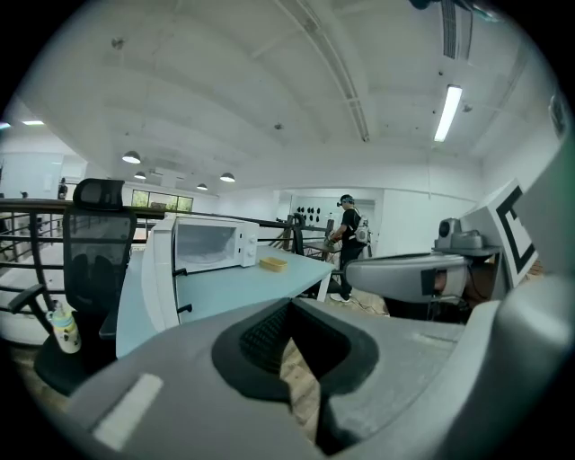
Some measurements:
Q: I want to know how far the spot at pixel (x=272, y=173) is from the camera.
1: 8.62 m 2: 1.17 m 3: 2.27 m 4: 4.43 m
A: 4: 4.43 m
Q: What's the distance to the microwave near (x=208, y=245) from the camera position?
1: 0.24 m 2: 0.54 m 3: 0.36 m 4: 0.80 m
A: 4: 0.80 m
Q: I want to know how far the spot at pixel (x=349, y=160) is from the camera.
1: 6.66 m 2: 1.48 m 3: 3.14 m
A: 3: 3.14 m
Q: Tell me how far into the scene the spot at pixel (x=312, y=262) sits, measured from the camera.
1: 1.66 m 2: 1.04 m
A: 2: 1.04 m
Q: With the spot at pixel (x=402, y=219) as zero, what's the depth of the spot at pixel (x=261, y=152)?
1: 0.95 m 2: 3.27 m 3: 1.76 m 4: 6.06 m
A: 3: 1.76 m
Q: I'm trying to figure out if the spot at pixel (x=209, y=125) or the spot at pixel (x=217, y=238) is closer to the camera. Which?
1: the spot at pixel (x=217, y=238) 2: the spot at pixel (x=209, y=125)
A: 1: the spot at pixel (x=217, y=238)
